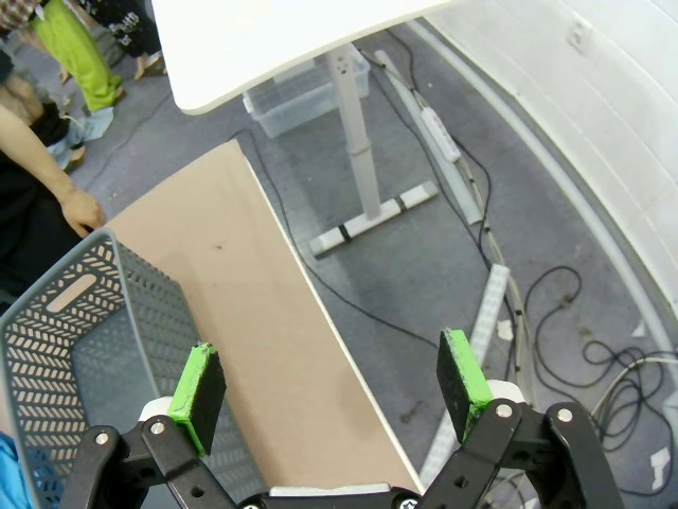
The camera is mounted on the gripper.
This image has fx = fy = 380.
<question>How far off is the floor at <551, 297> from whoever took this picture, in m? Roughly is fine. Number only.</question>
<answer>1.24</answer>
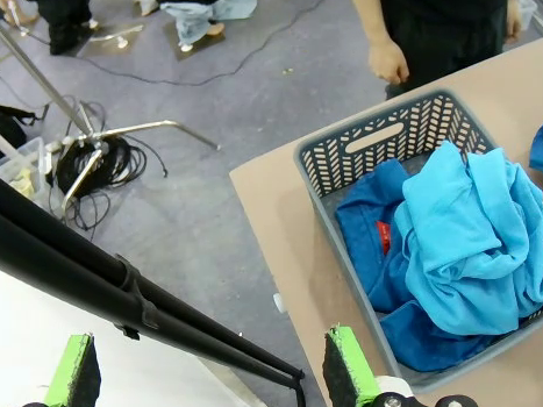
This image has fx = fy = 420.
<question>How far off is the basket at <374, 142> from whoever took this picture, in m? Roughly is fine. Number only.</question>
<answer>0.53</answer>
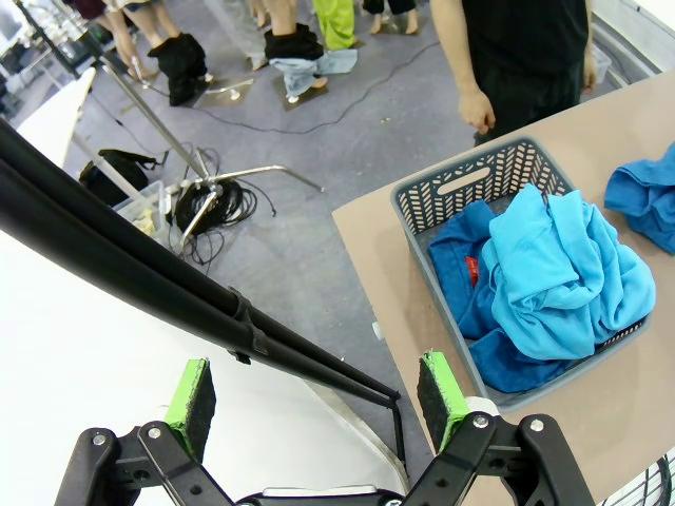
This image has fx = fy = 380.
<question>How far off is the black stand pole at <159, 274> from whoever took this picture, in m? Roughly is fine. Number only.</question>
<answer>0.22</answer>
